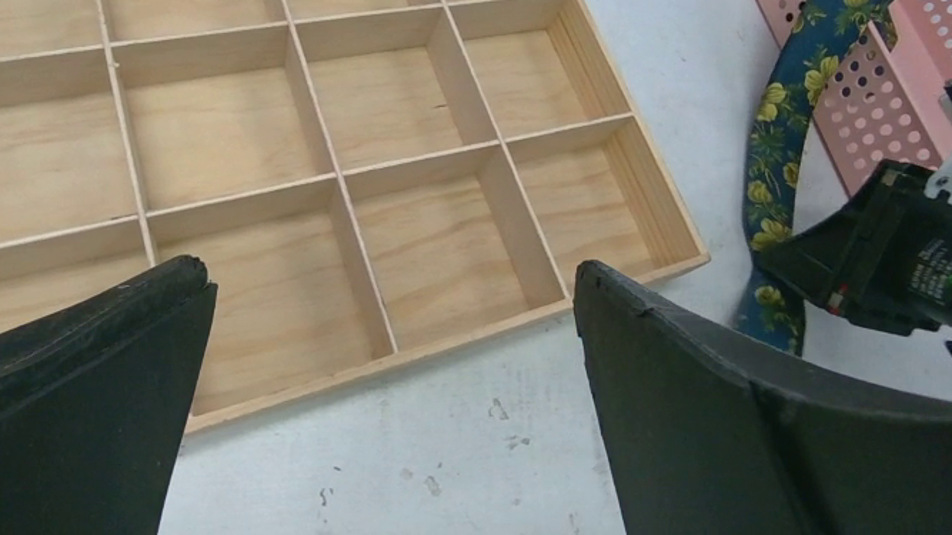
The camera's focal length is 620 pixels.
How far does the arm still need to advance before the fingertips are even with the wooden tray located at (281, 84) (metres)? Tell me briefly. Close to 0.248 metres.
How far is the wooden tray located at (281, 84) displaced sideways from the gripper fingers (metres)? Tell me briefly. From here, 0.086 metres left.
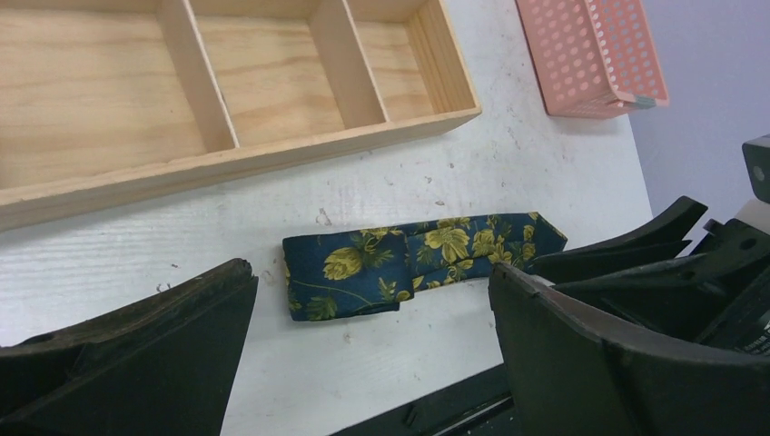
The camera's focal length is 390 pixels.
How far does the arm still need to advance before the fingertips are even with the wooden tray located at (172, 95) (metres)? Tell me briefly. Close to 0.128 metres.
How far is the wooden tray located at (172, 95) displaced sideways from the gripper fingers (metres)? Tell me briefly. From here, 0.125 metres left.
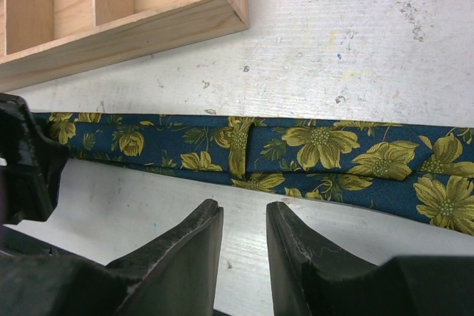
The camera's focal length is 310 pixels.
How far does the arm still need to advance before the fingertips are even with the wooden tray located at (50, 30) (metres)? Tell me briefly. Close to 0.237 metres.
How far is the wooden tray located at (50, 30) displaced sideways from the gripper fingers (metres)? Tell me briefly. From here, 0.206 metres left.
